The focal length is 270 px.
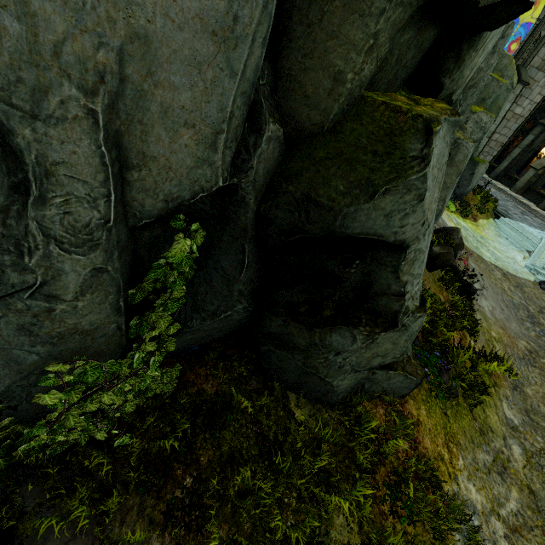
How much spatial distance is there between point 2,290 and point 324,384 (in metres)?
3.95

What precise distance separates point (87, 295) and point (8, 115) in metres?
1.39

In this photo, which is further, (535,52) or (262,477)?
(535,52)

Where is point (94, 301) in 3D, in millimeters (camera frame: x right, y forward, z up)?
(-1629, 2500, -270)

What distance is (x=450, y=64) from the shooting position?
3.73 m

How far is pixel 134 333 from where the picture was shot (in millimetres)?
3068

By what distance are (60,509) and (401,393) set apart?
5282 millimetres

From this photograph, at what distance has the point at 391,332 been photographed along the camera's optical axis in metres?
3.95

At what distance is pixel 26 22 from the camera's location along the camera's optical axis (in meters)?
1.41

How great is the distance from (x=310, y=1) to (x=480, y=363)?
680 centimetres

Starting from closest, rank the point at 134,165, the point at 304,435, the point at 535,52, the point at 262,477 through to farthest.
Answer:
1. the point at 134,165
2. the point at 262,477
3. the point at 304,435
4. the point at 535,52

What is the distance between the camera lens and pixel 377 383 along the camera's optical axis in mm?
4730

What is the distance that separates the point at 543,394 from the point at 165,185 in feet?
36.4

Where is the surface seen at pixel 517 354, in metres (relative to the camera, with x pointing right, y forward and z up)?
(7.64, 8.50, -2.56)

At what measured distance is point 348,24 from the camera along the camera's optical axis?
2439mm

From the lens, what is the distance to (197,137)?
221cm

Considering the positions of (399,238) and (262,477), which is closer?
(399,238)

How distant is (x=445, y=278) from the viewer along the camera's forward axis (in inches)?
308

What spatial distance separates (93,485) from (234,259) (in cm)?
327

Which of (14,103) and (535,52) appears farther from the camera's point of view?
(535,52)

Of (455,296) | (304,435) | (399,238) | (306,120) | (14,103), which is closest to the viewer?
(14,103)

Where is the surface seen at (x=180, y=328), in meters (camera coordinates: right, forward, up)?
(-1.29, 3.85, -0.79)

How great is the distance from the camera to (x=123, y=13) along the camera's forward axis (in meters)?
1.53
